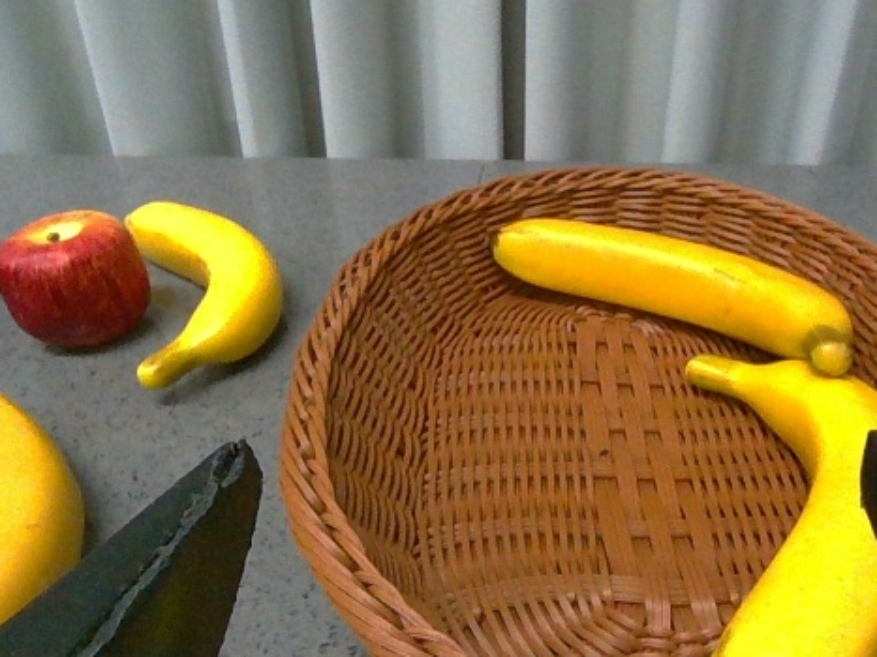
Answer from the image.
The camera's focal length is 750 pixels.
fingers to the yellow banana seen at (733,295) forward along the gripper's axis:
22 cm
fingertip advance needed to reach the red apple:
24 cm
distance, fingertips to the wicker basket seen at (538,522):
19 cm
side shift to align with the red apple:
left by 21 cm
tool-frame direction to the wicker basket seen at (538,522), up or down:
down
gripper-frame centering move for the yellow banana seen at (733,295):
right by 11 cm and down by 11 cm
